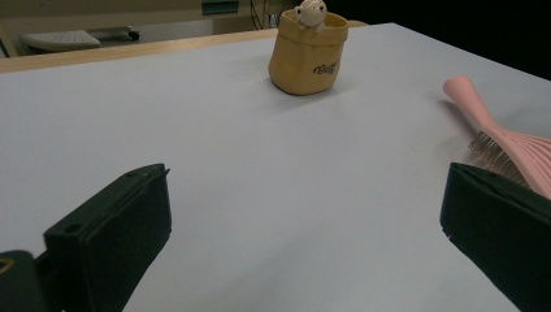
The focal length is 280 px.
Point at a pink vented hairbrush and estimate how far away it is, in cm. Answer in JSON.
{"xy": [513, 152], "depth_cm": 24.0}
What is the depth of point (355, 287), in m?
0.16
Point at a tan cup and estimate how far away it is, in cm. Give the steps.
Position in the image: (304, 61)
Edges: (274, 44), (339, 60)
Size in pixels = √((339 - 274)² + (60 - 44)²) = 67 px
Physical size ≈ 7.7 cm
Distance from the camera = focal length × physical size / size in pixels = 280 × 7.7 / 67 = 32.2 cm
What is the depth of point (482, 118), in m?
0.30
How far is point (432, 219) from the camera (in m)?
0.21
